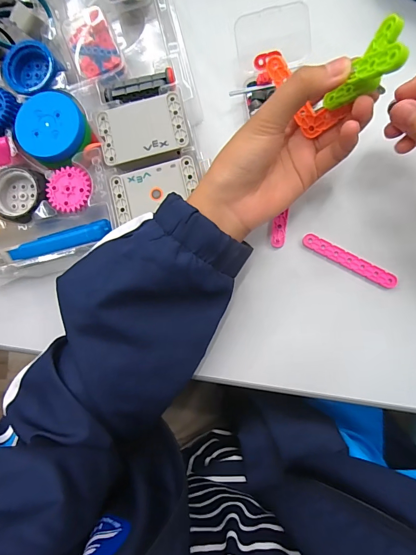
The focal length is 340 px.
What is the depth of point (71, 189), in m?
0.300
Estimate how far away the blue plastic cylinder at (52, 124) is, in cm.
31.1
